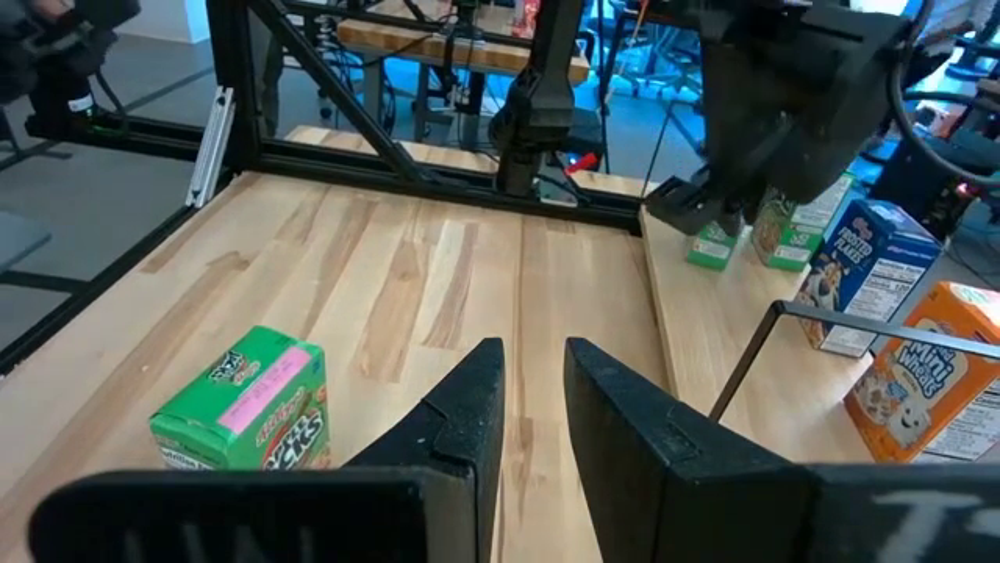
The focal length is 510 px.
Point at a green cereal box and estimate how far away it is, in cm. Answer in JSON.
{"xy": [244, 421], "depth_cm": 22.5}
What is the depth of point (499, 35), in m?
1.534
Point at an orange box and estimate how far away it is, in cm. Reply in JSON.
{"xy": [922, 401], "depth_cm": 33.2}
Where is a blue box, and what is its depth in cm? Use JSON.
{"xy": [869, 265], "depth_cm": 41.3}
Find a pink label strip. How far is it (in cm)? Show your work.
Position in the image: (266, 388)
Opposite edges: (226, 428), (304, 350)
Span in the image = sqrt((304 - 226)^2 + (428 - 350)^2) = 110 px
Actual span: about 5.3 cm
Distance from the camera = focal length * actual span / span in the image = 510 * 5.3 / 110 = 24.6 cm
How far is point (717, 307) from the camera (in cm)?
49.7
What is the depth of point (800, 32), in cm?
31.6
